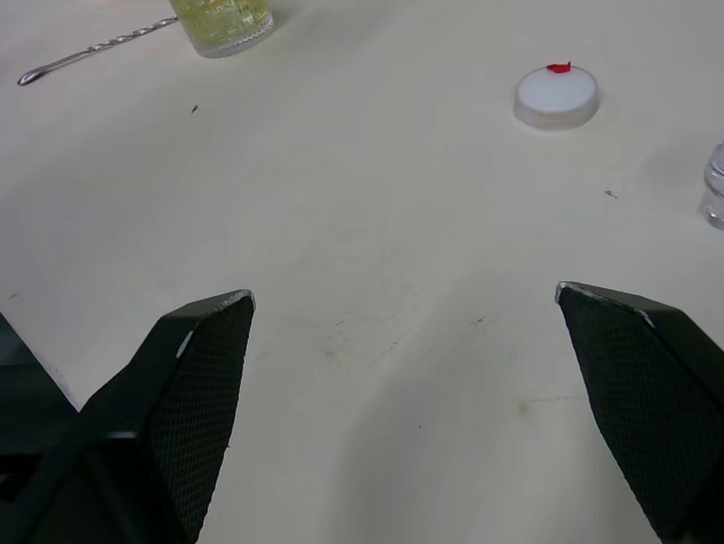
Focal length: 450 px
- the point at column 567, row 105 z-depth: 221 millimetres
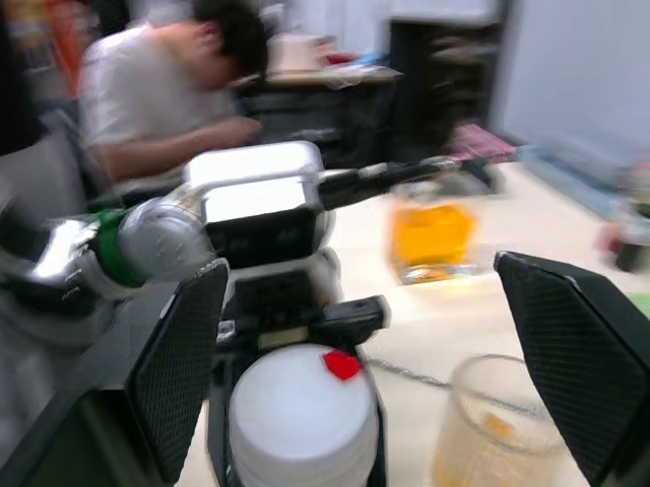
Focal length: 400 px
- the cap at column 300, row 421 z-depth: 107 millimetres
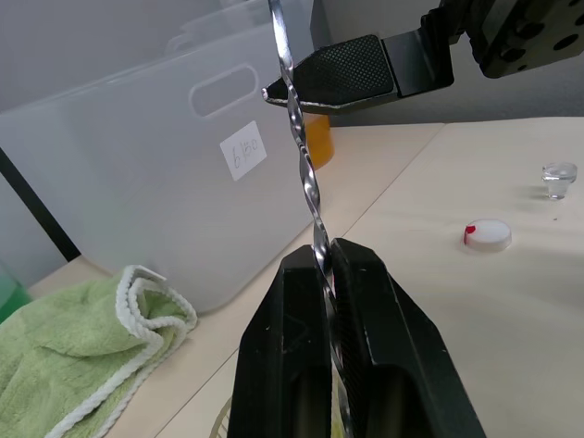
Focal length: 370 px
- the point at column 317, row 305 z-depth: 68 millimetres
